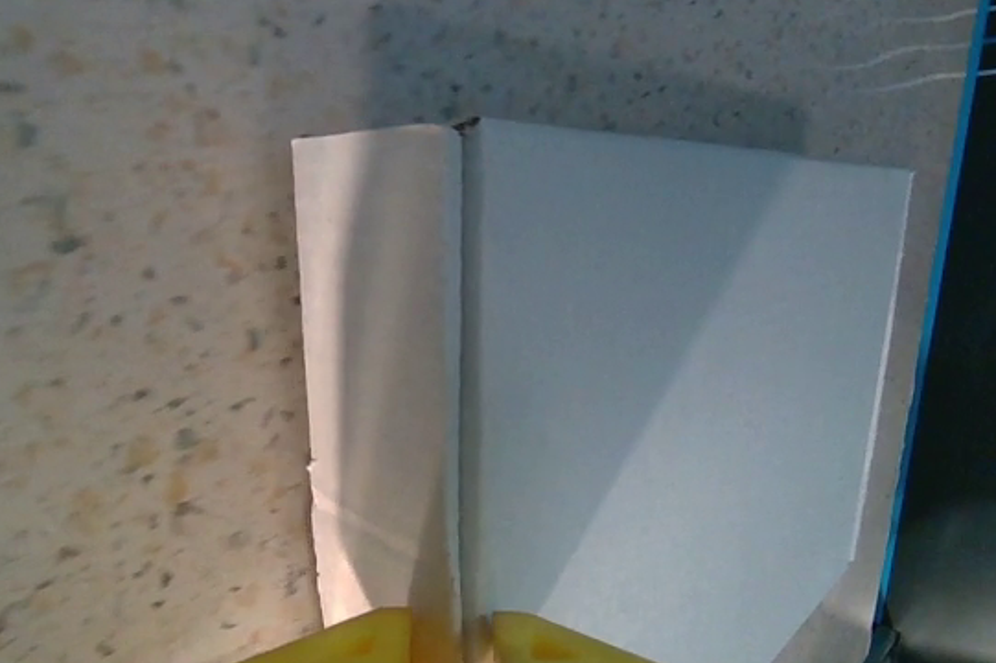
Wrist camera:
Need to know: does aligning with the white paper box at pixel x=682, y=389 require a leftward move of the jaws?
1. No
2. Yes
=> 1
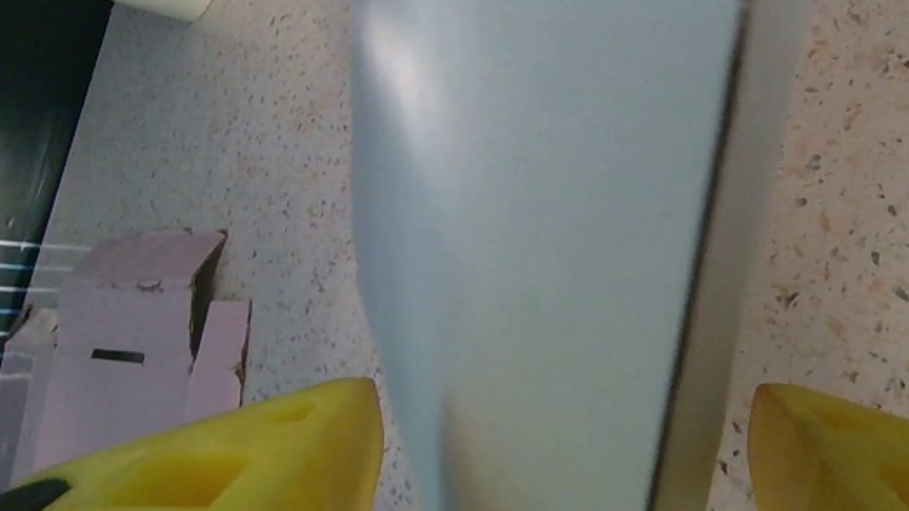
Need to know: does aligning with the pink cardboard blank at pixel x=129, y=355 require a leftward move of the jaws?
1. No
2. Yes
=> 2
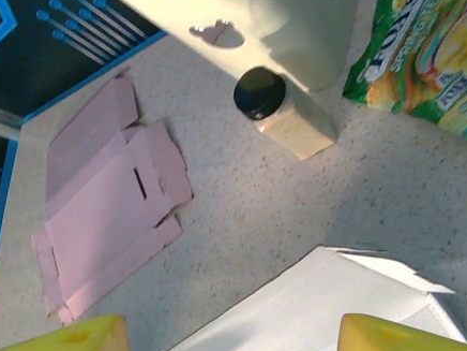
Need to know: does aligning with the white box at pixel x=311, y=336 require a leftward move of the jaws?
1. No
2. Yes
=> 1
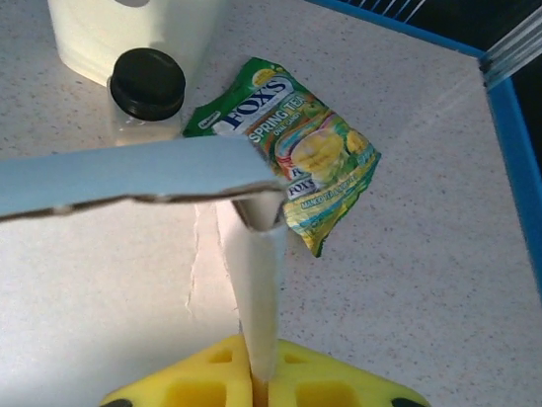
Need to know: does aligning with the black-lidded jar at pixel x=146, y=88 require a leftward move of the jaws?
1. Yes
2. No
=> 1
